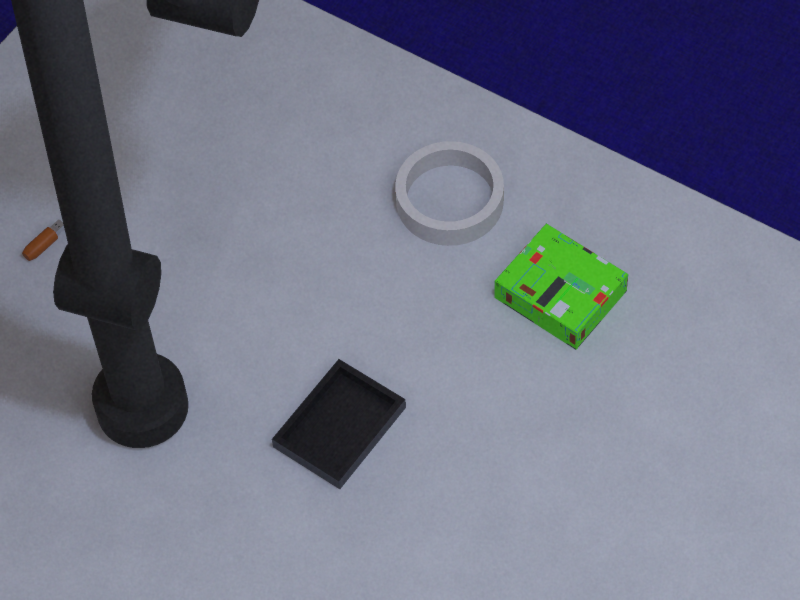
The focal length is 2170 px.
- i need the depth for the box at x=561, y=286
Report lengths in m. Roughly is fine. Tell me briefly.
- The box at x=561, y=286 is at a depth of 1.8 meters.
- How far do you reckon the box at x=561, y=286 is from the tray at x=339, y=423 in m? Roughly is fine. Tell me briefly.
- The tray at x=339, y=423 lies at a distance from the box at x=561, y=286 of about 0.2 meters.
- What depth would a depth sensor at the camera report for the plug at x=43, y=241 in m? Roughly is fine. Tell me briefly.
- From the viewpoint of this photo, the plug at x=43, y=241 is 1.9 meters away.
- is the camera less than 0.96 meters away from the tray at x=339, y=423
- no
